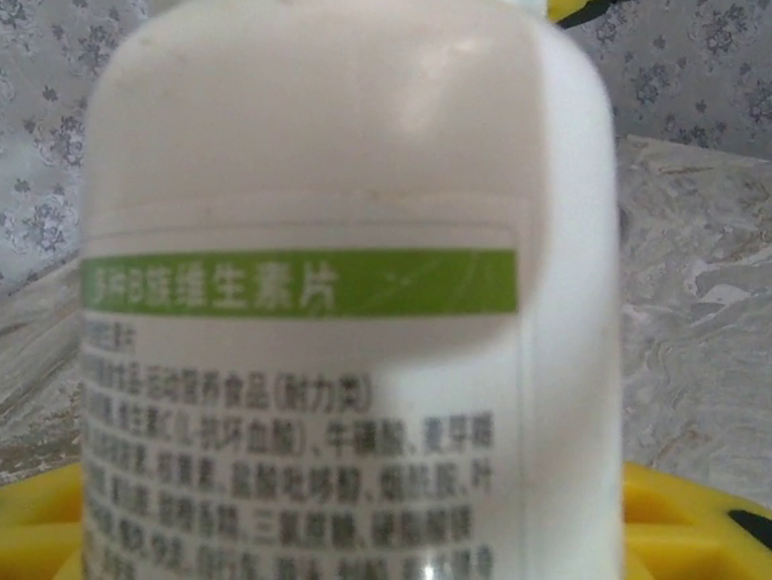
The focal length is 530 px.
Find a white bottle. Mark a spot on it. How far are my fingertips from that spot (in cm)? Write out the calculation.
Where the fingertips would meet: at (357, 457), depth ≈ 9.3 cm
White bottle: at (351, 362), depth ≈ 4.4 cm
Forward = object depth - fingertip depth = 4.4 - 9.3 = -4.9 cm
Right of the fingertips ≈ -0.1 cm
Down from the fingertips ≈ -2.6 cm
Distance = sqrt(forward^2 + right^2 + down^2) = sqrt((-4.9)^2 + (-0.1)^2 + (-2.6)^2) = 5.5 cm
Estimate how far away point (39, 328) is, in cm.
43.9
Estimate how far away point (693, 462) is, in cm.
28.7
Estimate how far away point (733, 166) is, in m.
0.510
